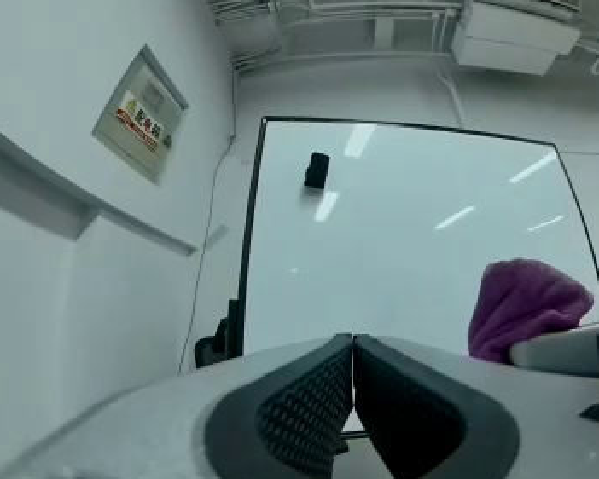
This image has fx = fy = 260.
From the camera's point of view, is the surface at (232, 184) or the surface at (558, 292) farther away?

the surface at (232, 184)

What's the distance between the surface at (207, 67) and the surface at (232, 184) in m? Roughly is fine.

roughly 0.8 meters

Range to the surface at (207, 67) in m? Roughly is fine.

roughly 1.5 meters

Less than 0.3 meters between the lens and the surface at (248, 265)? Answer yes or no.

no

